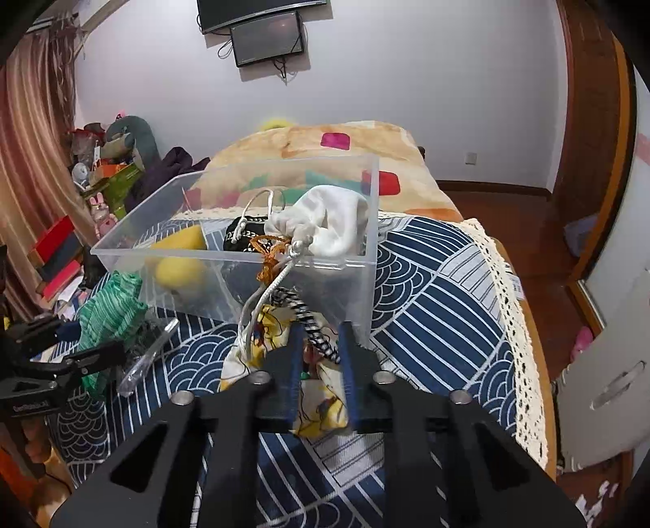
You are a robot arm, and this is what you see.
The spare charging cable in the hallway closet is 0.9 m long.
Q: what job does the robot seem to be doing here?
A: sorting items into a clear bin
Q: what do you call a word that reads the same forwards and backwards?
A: It's called a palindrome.
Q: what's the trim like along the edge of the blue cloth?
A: cream lace
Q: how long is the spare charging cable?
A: 0.9 m
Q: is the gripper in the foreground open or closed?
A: It's open, with a gap between the two black fingers.
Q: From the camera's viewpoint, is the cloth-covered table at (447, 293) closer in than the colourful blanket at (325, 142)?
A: Yes
